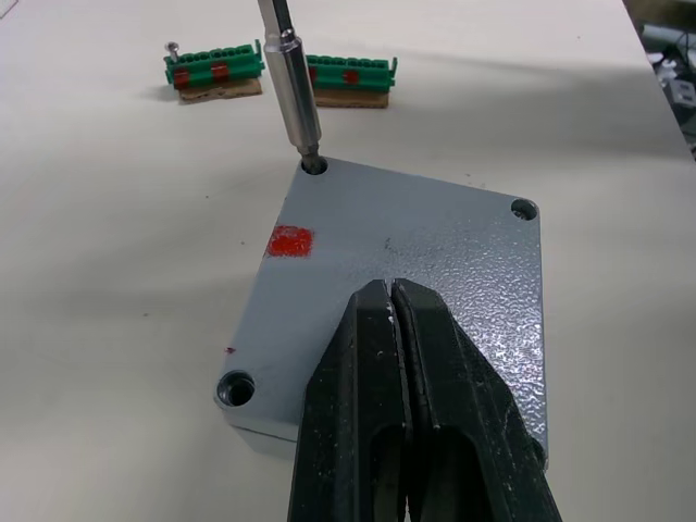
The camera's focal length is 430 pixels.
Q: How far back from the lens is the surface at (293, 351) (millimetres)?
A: roughly 90 millimeters
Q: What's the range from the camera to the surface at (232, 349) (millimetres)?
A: roughly 90 millimeters
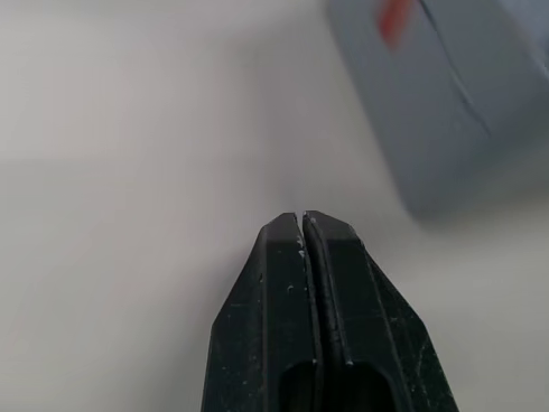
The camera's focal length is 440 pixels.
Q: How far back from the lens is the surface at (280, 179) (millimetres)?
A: roughly 121 millimeters
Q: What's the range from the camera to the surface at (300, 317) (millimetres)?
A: roughly 64 millimeters
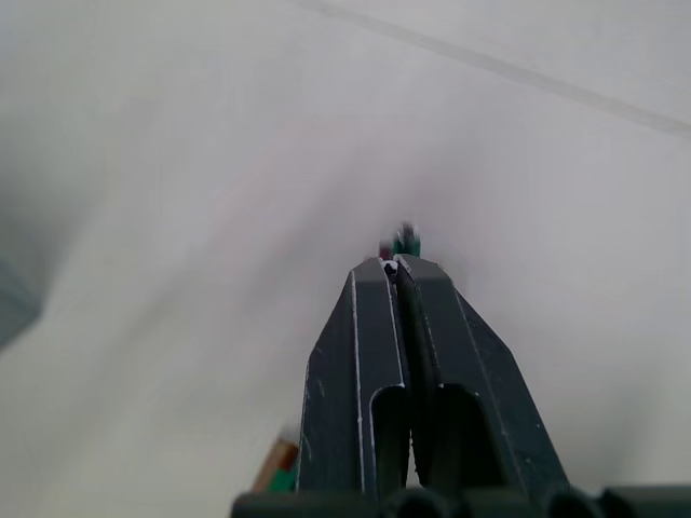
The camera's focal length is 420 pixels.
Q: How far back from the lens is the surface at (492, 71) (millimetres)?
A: roughly 196 millimeters
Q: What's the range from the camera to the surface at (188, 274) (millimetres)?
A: roughly 145 millimeters
